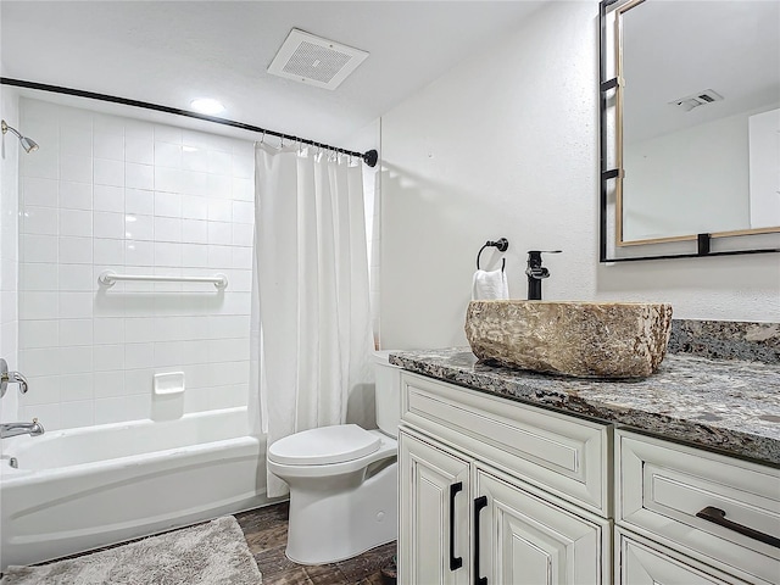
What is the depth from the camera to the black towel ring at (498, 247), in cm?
174.7
